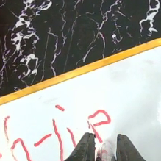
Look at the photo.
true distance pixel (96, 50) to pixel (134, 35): 61 mm
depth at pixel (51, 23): 493 mm
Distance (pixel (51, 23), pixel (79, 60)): 99 mm
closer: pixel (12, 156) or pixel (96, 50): pixel (12, 156)
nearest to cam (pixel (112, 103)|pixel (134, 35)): pixel (112, 103)
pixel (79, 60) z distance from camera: 434 mm
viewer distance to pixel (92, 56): 431 mm
